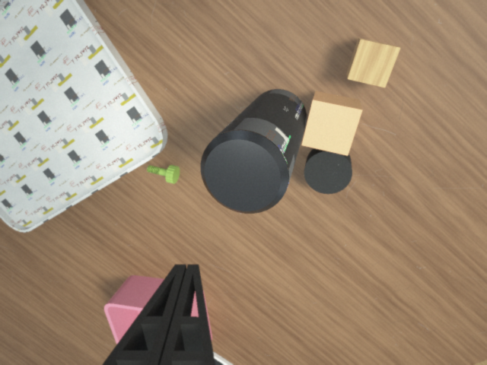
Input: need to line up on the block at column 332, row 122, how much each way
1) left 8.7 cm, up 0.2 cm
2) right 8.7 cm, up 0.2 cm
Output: 2
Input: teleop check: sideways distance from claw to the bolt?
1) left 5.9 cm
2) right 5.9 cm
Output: 1
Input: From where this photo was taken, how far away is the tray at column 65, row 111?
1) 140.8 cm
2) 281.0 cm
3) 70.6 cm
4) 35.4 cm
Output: 4
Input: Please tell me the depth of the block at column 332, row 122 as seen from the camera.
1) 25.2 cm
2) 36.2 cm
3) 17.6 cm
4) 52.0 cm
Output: 1
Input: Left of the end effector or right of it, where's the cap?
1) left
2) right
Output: 2
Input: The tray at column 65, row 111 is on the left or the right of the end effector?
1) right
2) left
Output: 2
